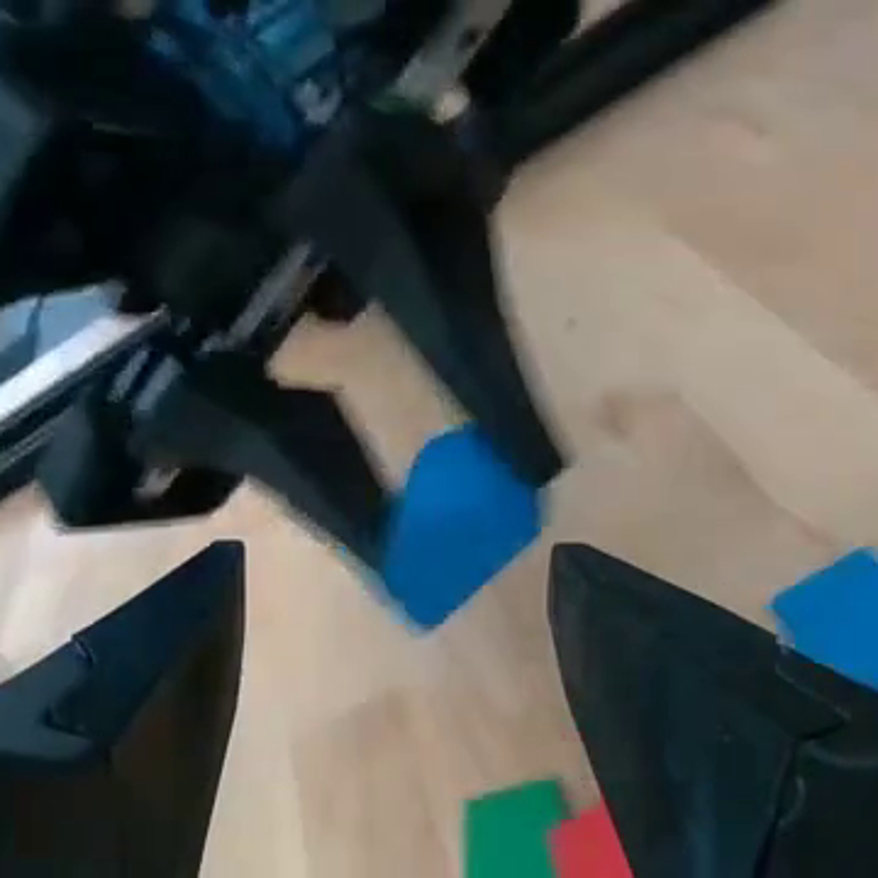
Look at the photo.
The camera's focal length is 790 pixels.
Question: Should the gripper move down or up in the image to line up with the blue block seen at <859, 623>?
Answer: down

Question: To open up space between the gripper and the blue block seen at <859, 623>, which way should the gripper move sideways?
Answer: left

